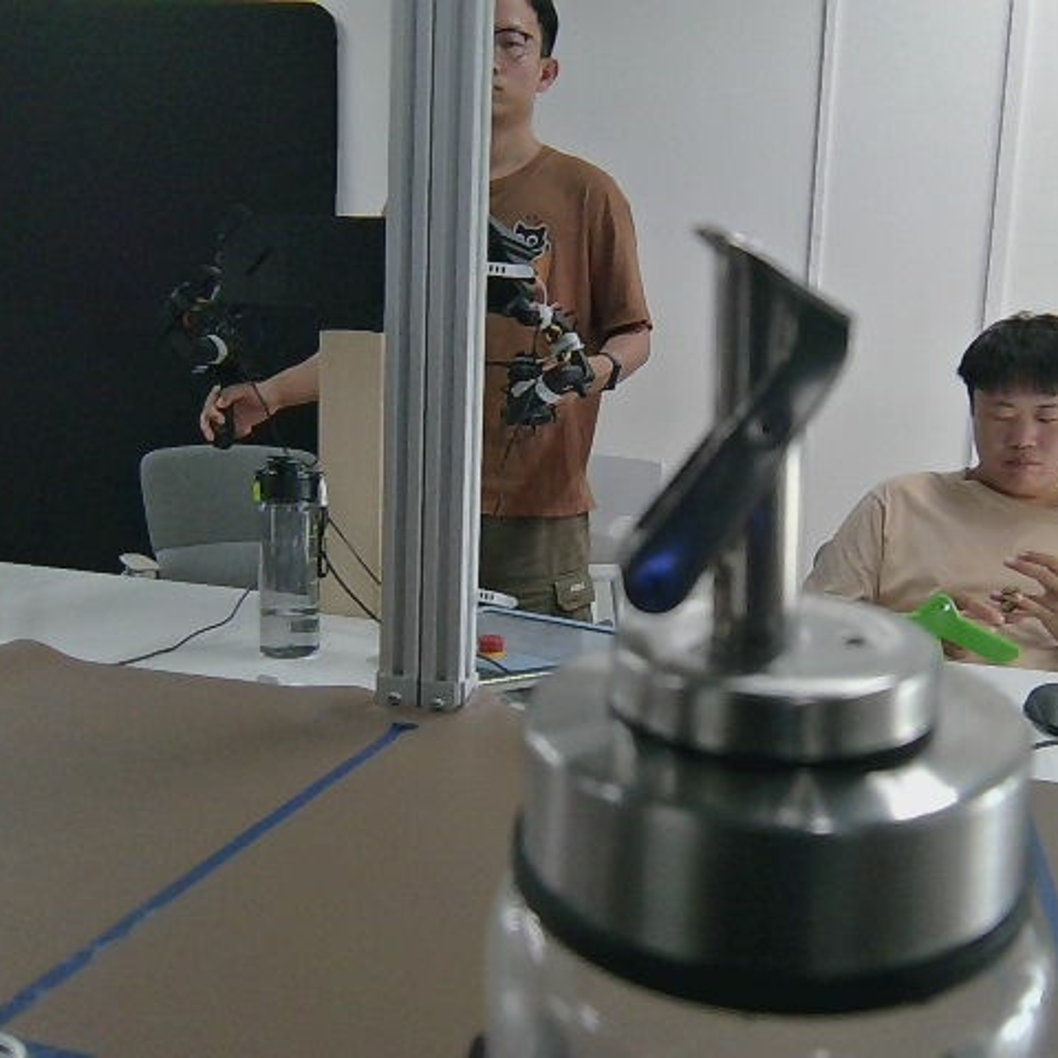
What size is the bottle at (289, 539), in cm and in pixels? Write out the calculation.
Physical span ≈ 23.9 cm
Edges: (289, 457), (289, 657)
Span in the image = 657 - 457 = 200 px
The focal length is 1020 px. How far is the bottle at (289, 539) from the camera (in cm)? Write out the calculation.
Depth = focal length · physical span / span in the image = 1020 · 23.9 / 200 = 121.9 cm
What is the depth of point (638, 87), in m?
2.54
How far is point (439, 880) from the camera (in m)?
0.49
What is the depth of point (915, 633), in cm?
24.8
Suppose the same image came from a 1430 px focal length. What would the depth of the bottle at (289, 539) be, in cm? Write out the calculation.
Depth = focal length · physical span / span in the image = 1430 · 23.9 / 200 = 170.9 cm
